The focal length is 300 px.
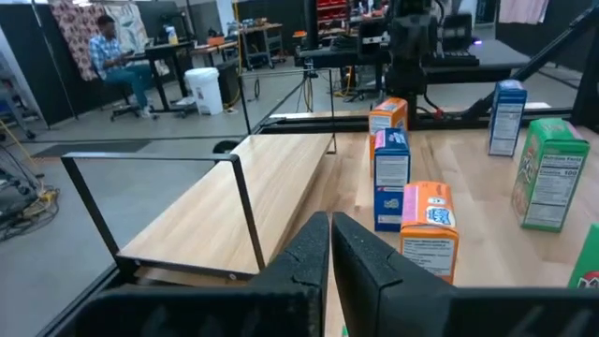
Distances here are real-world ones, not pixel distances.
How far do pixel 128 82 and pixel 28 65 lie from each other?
1369 millimetres

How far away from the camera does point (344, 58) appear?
1.117 meters

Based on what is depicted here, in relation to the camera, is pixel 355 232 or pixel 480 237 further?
pixel 480 237

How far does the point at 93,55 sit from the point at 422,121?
5.184 metres

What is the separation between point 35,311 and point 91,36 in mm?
4883

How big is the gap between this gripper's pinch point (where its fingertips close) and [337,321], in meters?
0.233

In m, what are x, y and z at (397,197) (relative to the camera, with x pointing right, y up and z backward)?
(0.121, -0.034, -0.384)

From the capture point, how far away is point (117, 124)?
4316 mm

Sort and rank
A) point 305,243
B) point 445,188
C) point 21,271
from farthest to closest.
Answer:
point 21,271 → point 445,188 → point 305,243

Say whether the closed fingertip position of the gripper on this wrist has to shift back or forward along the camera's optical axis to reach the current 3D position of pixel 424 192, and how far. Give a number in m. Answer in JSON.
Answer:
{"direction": "forward", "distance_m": 0.155}

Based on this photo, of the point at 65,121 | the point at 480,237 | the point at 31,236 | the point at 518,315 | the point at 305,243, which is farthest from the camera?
the point at 65,121

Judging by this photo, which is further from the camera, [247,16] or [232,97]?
[247,16]

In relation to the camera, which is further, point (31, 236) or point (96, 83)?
point (96, 83)

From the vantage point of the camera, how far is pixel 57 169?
10.224 ft

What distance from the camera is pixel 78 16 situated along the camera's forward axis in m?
4.633

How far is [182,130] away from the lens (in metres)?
3.743

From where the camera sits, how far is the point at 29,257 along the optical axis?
6.125ft

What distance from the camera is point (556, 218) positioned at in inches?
14.29

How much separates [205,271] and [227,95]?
14.323ft

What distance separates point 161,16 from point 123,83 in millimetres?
1148

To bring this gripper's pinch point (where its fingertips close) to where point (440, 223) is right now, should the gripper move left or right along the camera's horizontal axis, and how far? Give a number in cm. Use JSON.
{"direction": "right", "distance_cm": 9.4}

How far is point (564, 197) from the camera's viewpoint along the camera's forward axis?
348 mm

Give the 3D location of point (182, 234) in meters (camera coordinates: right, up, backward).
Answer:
(-0.153, -0.081, -0.388)

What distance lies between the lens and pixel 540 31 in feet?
14.857

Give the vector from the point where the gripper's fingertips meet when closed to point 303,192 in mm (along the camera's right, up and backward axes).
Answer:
(-8, -12, -339)

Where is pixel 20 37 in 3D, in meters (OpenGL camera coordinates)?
(-3.825, 1.809, -4.082)
